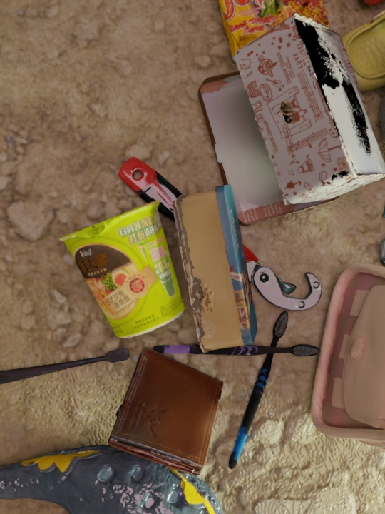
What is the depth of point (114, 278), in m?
0.64
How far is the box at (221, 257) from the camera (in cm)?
69.8
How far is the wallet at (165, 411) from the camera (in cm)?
69.2
